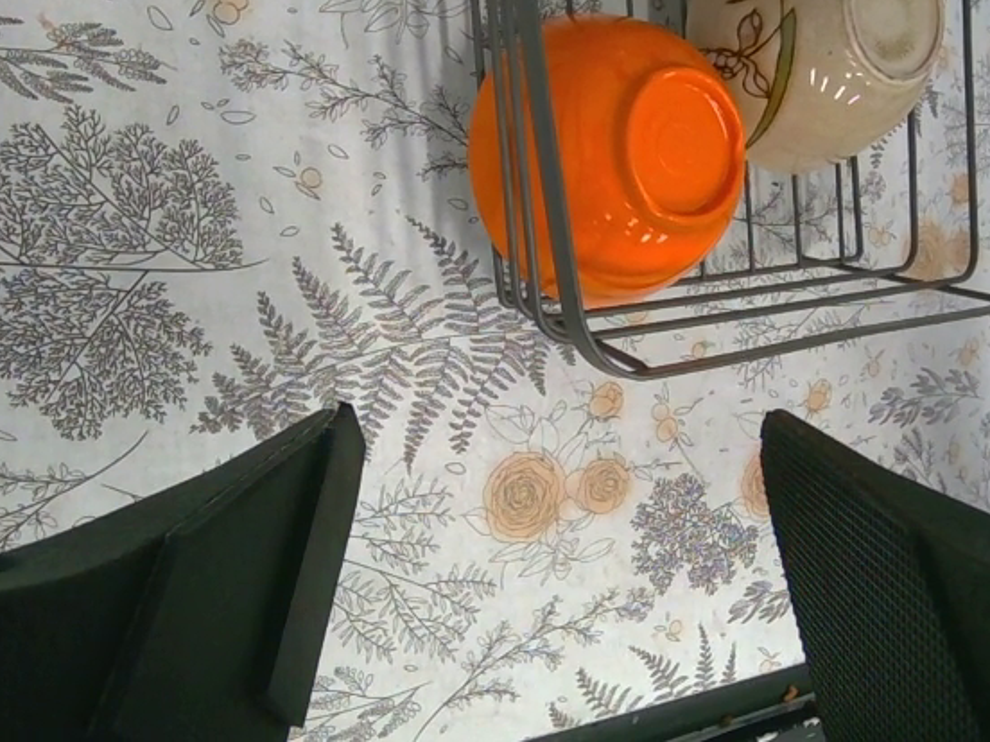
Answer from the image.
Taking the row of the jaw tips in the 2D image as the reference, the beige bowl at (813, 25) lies above it.
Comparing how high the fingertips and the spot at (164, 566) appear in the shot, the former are higher.
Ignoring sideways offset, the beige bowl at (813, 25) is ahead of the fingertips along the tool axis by 20.1 cm.
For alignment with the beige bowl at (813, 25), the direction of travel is right.
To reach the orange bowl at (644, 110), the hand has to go right.
